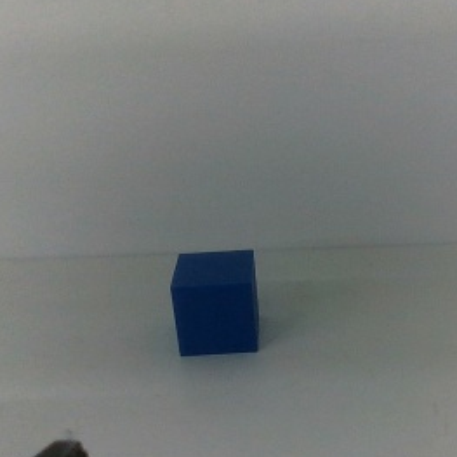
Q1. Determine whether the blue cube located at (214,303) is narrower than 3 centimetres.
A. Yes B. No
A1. B

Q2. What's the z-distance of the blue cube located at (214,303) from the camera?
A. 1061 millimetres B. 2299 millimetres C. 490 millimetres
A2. C

